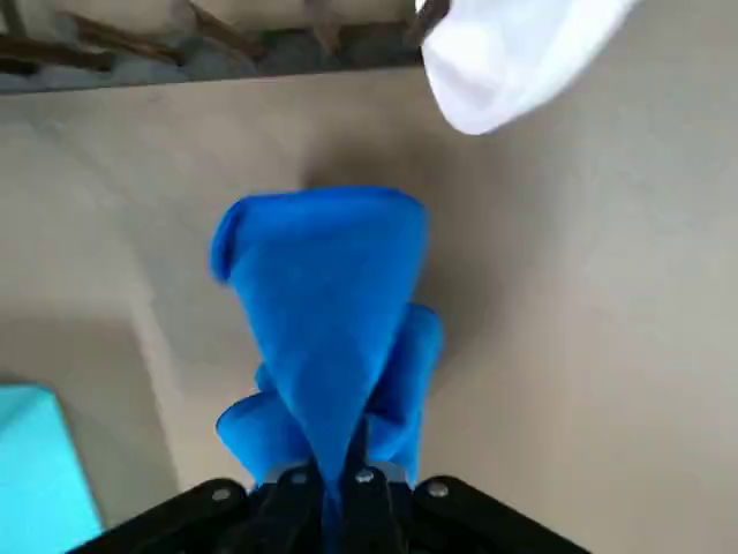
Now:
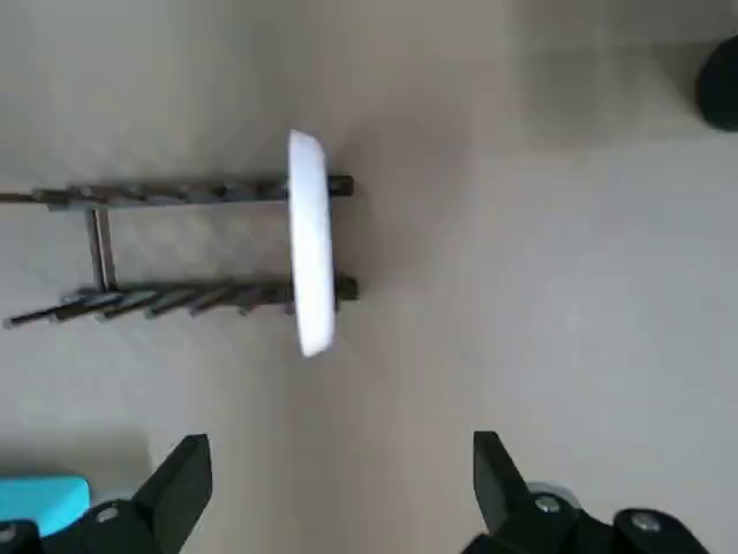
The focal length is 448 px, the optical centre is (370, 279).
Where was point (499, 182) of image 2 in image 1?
out of view
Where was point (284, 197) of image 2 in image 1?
out of view
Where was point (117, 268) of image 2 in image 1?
out of view
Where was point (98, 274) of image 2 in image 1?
out of view
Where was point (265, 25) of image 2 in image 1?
out of view
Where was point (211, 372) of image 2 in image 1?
hidden
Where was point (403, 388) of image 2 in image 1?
[571, 242]
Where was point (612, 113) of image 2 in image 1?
out of view
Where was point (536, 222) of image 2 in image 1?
out of view
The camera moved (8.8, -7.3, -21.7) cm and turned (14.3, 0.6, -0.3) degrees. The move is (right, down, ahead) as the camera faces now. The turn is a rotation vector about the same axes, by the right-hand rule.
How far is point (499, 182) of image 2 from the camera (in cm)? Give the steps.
In image 1: out of view, so can't triangulate
Depth ≈ 46.8 cm
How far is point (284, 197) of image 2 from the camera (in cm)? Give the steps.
In image 1: out of view, so can't triangulate
Depth ≈ 45.8 cm
